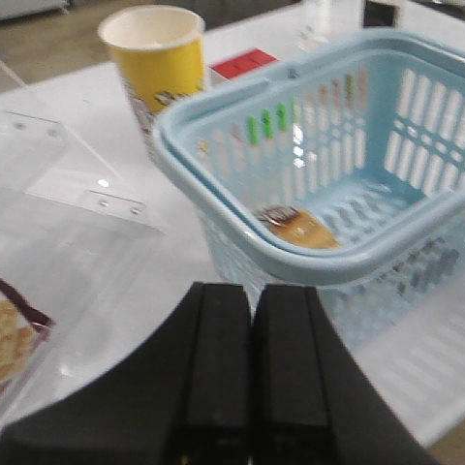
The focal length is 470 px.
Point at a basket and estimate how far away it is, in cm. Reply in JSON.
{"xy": [387, 133], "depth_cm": 56.1}
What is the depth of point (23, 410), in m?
0.42
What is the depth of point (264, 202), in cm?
53.8
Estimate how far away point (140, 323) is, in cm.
47.2
